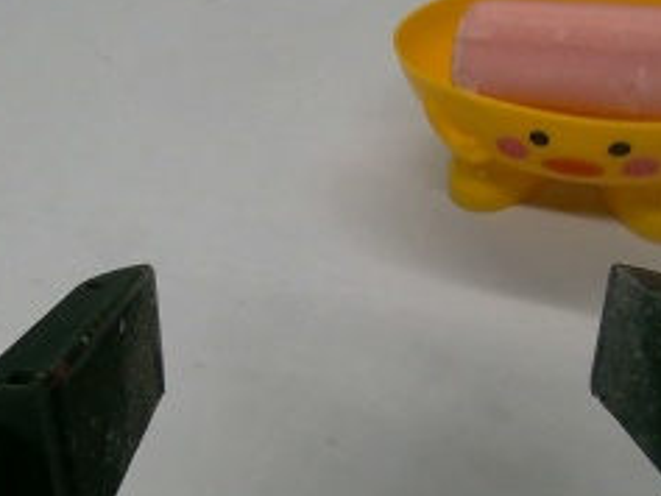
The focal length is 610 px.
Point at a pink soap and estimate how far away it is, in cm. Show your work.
Pixel: (589, 59)
Edges: (607, 114), (613, 3)
Size in pixels = √((613 − 607)² + (114 − 3)²) = 111 px
Physical size ≈ 2.8 cm
Depth = focal length × physical size / size in pixels = 610 × 2.8 / 111 = 15.4 cm
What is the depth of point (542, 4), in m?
0.164
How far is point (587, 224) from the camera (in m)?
0.209
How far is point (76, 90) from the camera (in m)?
0.320
